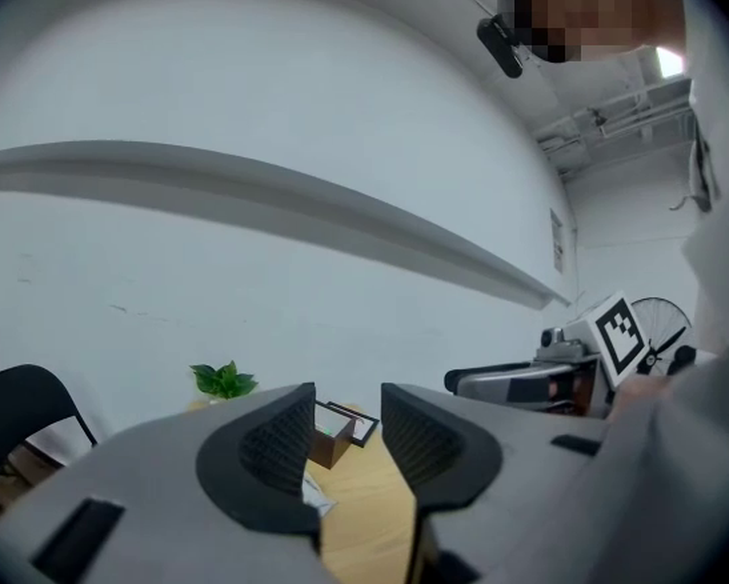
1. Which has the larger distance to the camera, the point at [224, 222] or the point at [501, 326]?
The point at [501, 326].
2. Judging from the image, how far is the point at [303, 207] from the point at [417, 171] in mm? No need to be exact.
Approx. 468 mm.
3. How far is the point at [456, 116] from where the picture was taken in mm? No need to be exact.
Approx. 869 mm.
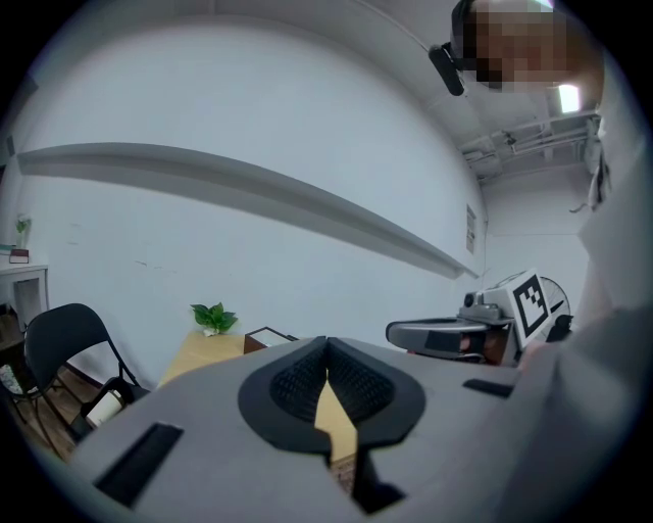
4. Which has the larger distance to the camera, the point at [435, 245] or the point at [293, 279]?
The point at [435, 245].
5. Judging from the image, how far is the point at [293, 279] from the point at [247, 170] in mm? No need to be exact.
Approx. 568 mm.
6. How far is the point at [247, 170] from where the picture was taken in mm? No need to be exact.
Approx. 576 mm.
